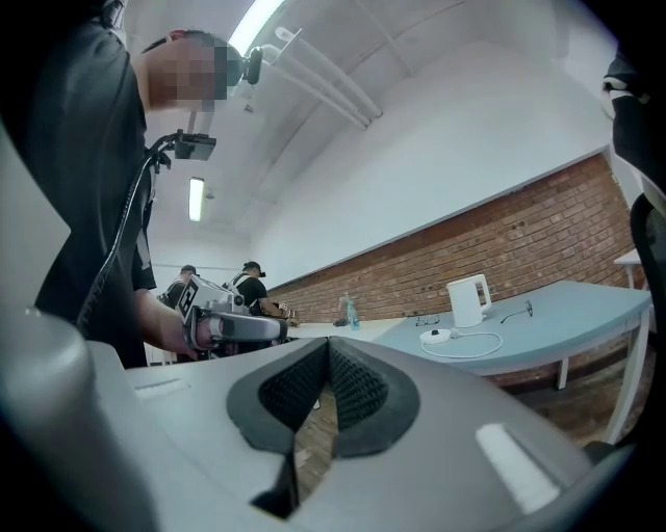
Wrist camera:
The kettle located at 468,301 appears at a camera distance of 23.0 inches.
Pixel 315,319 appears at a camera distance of 81.8 inches.
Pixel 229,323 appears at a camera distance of 7.1 inches.
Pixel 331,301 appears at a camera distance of 74.6 inches.
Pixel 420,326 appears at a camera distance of 33.0 inches.
